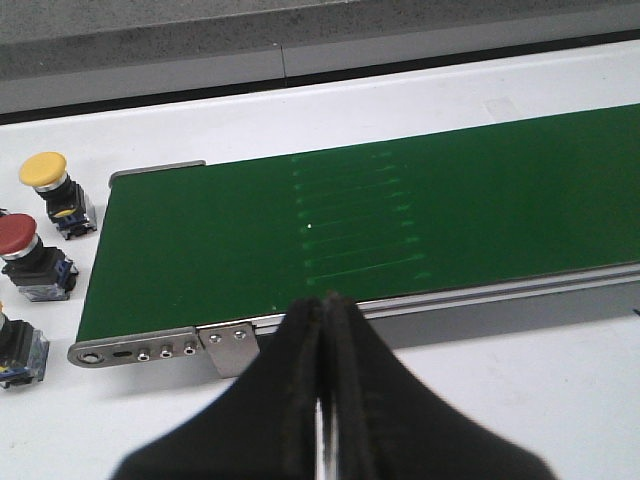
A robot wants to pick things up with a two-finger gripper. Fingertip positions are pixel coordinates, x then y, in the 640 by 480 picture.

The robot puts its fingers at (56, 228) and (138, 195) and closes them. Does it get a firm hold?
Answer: No

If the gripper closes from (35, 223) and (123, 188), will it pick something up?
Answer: No

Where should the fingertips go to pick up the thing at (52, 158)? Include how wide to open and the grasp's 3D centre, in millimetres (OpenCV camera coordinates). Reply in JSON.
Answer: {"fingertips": [[24, 209], [91, 174]], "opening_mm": 60, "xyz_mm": [-227, -22, 428]}

